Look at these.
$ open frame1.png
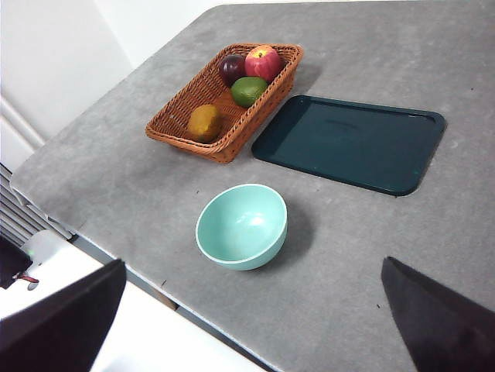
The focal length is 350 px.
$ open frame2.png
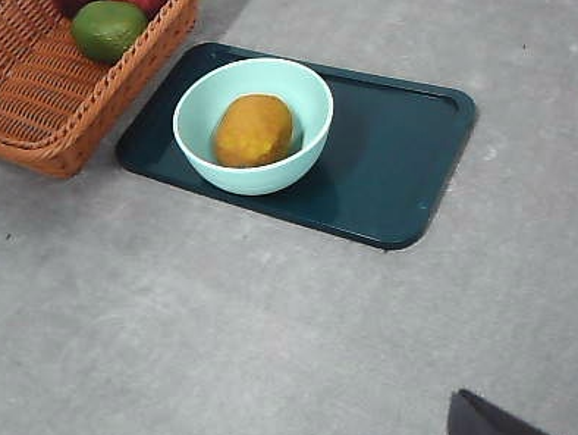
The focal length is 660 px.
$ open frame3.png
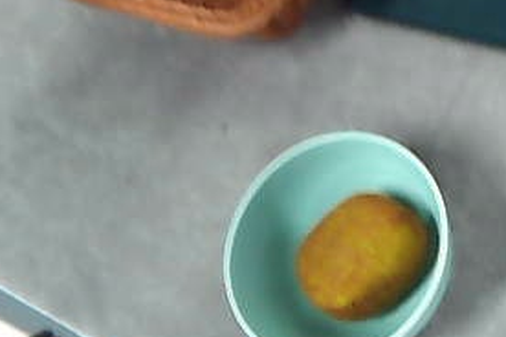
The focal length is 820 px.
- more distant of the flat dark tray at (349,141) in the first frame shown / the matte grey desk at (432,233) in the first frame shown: flat dark tray
